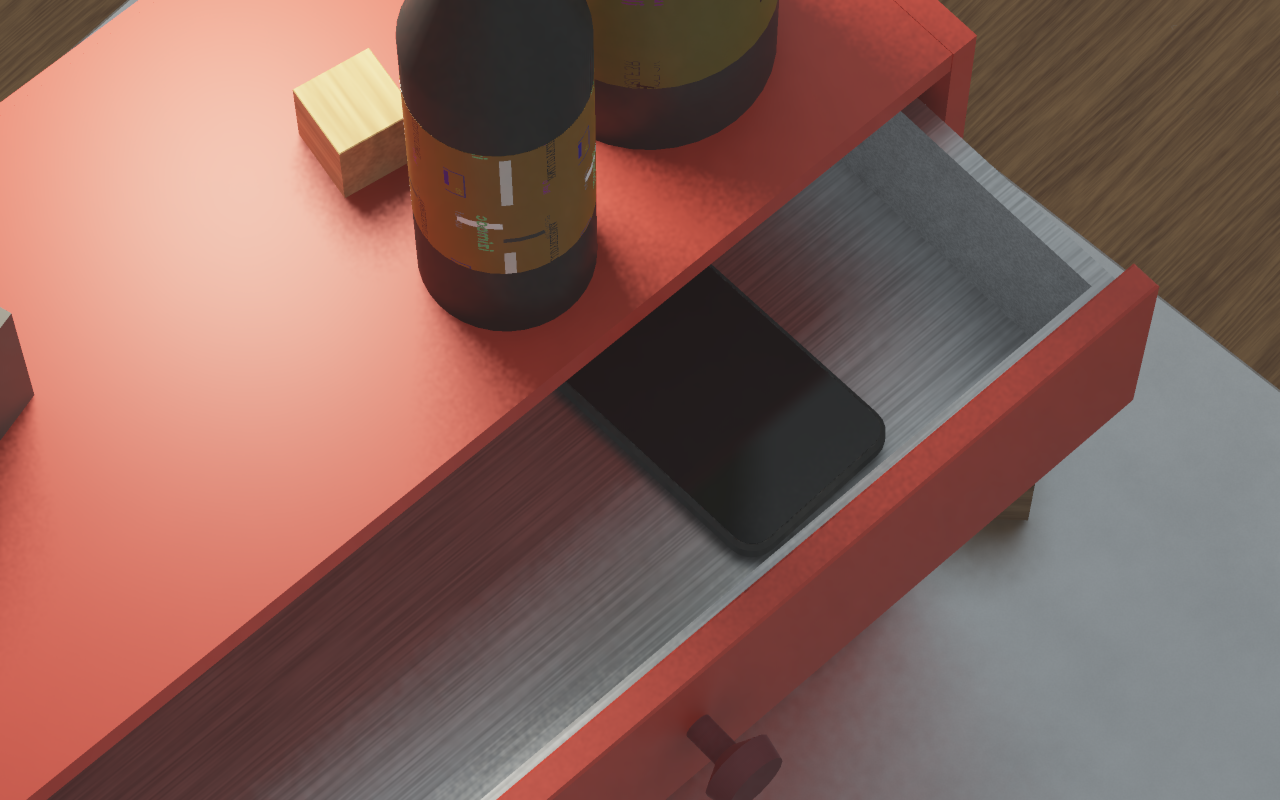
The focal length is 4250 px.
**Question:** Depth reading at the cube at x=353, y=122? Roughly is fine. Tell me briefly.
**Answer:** 5 ft, roughly.

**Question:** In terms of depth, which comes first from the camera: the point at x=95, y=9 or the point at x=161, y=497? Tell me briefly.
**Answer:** Looks like the point at x=161, y=497.

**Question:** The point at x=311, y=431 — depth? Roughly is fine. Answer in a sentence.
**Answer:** The camera is 5 ft from the point at x=311, y=431.

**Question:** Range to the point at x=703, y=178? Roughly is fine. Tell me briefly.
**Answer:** 5 ft from the camera.

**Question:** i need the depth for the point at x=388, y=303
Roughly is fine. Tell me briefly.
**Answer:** Roughly 5 ft.

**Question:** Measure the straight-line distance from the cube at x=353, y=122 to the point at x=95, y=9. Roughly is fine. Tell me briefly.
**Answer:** approx 5 ft

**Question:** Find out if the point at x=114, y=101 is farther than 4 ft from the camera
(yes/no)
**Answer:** yes

